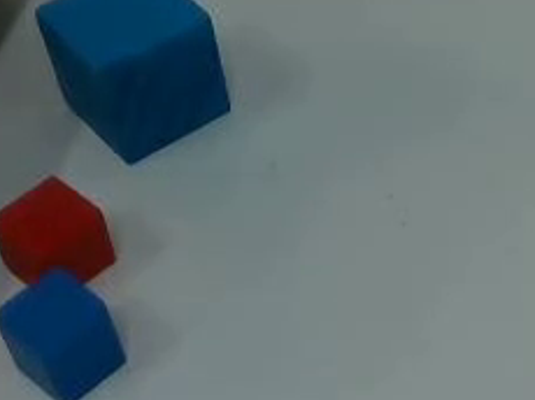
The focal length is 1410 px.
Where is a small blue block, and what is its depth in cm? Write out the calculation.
Pixel: (59, 333)
Edges: (24, 288), (98, 383)
Size in the image = √((98 - 24)² + (383 - 288)²) = 120 px
Real size ≈ 4.1 cm
Distance = focal length · real size / size in the image = 1410 · 4.1 / 120 = 48.2 cm
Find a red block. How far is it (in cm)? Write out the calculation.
Pixel: (54, 229)
Edges: (9, 269), (95, 210)
Size in the image = √((95 - 9)² + (269 - 210)²) = 104 px
Real size ≈ 3.8 cm
Distance = focal length · real size / size in the image = 1410 · 3.8 / 104 = 51.5 cm
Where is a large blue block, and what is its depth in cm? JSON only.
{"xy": [131, 45], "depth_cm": 53.1}
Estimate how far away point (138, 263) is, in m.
0.53
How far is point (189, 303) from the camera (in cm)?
51.5
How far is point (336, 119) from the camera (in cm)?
57.8
